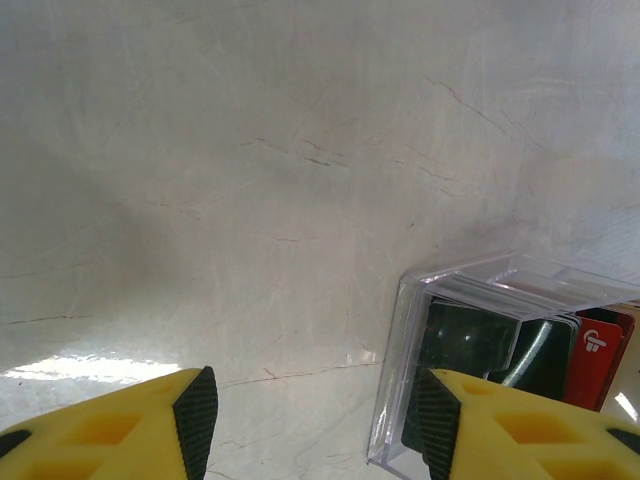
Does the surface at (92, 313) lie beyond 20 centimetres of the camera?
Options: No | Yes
No
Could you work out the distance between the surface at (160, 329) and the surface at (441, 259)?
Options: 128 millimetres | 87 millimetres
128 millimetres
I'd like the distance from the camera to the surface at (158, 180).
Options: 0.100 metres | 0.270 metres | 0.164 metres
0.100 metres
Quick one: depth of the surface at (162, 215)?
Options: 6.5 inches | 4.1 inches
4.1 inches
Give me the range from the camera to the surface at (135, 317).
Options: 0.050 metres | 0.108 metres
0.108 metres
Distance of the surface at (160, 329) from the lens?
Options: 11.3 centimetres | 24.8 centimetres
11.3 centimetres
